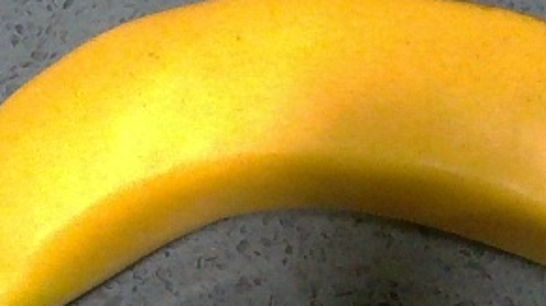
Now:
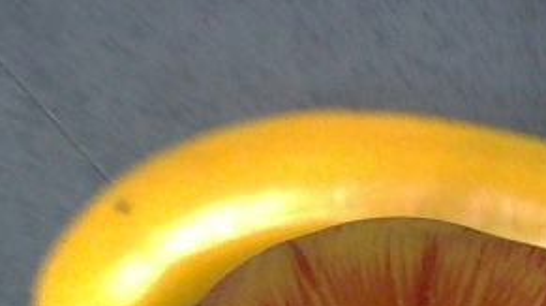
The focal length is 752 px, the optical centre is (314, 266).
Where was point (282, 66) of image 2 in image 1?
out of view
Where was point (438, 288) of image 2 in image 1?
moved
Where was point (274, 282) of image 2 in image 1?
moved
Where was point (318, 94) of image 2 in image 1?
out of view
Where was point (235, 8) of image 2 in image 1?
out of view
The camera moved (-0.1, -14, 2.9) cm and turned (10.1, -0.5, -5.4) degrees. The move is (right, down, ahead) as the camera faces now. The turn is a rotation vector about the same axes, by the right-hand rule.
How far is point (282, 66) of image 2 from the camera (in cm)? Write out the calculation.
In image 1: out of view, so can't triangulate
Depth ≈ 24.6 cm
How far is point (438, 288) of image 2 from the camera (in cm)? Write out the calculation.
In image 1: it moved, so can't triangulate
Depth ≈ 7.1 cm
